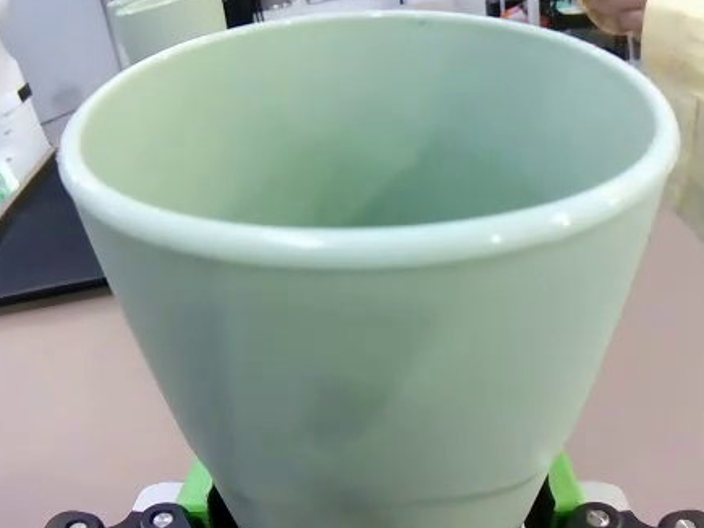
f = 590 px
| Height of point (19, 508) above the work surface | 0.0cm |
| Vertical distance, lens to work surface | 20.7cm |
